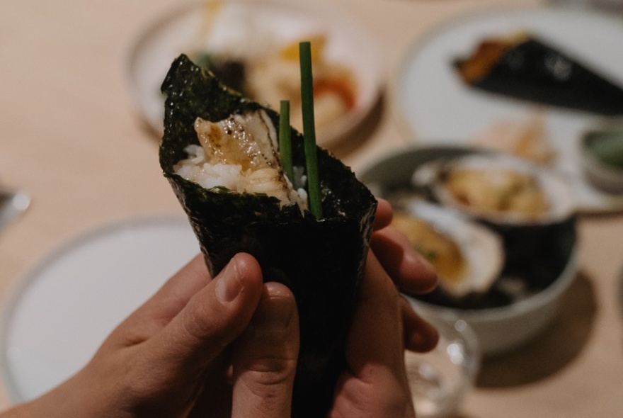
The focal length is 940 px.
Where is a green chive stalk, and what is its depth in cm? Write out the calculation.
Pixel: (310, 129)
Edge pixels: (303, 42), (316, 217)
Size in pixels = √((316 - 303)² + (217 - 42)²) = 175 px
Actual size ≈ 5.3 cm
Distance from the camera = focal length · actual size / size in pixels = 940 · 5.3 / 175 = 28.5 cm
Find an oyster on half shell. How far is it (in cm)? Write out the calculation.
Pixel: (498, 188)
Edge pixels: (413, 174), (573, 202)
Size in pixels = √((573 - 413)² + (202 - 174)²) = 162 px
Actual size ≈ 9.2 cm
Distance from the camera = focal length · actual size / size in pixels = 940 · 9.2 / 162 = 53.4 cm
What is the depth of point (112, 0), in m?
0.743
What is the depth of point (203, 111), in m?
0.306
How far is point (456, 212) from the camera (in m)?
0.527
